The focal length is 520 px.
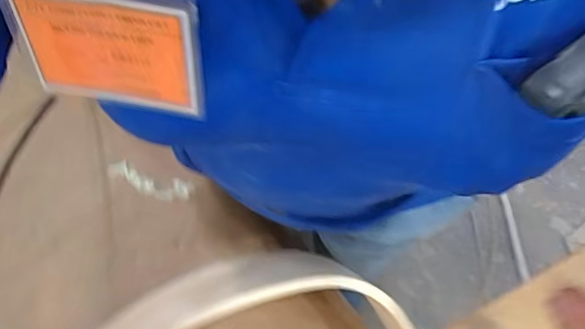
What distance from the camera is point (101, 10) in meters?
0.246

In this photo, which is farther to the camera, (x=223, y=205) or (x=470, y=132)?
(x=223, y=205)

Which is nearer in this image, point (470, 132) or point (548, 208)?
point (470, 132)

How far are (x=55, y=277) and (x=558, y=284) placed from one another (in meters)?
0.670

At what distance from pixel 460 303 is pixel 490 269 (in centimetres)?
12.4

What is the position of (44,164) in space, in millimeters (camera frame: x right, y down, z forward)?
(-373, 1, 744)

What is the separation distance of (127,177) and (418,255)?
927 millimetres

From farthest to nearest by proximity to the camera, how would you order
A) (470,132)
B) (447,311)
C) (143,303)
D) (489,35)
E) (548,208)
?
1. (548,208)
2. (447,311)
3. (143,303)
4. (470,132)
5. (489,35)

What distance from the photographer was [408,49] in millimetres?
243

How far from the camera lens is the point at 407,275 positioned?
4.625ft

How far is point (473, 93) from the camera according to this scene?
9.72 inches

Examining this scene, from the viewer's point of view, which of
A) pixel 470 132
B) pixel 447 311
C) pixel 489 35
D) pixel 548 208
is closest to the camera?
pixel 489 35

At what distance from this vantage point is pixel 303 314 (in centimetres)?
69.0

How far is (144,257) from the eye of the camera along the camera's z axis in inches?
27.66

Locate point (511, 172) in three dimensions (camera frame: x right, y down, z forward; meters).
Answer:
(0.111, 0.005, 0.274)

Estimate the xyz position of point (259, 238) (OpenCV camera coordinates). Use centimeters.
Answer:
(-5.1, 10.9, 74.2)

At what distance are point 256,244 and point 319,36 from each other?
1.724 ft

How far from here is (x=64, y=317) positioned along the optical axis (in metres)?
0.693

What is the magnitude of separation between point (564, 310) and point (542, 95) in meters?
0.094

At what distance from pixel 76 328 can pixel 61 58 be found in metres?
0.542

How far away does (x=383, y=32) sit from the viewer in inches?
9.41

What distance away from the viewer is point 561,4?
237mm

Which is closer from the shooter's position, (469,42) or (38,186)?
(469,42)
